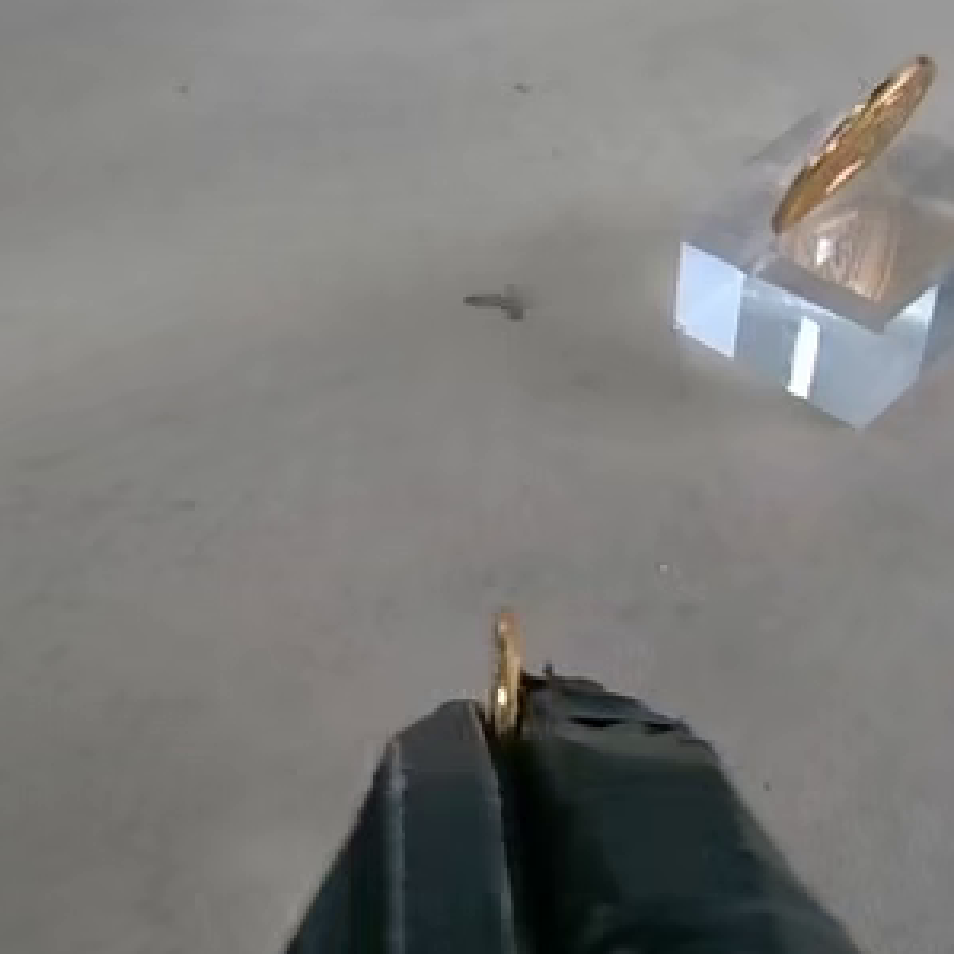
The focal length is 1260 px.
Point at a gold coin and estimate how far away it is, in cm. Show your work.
Position in the image: (879, 119)
Endpoints: (773, 223), (933, 63)
Apparent span = √((933 − 773)² + (223 − 63)²) = 226 px
True span ≈ 2.6 cm
Depth = focal length × true span ÷ apparent span = 1260 × 2.6 ÷ 226 = 14.5 cm
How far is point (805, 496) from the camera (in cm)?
14.8
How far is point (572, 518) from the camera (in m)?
0.150
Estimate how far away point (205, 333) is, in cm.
17.9
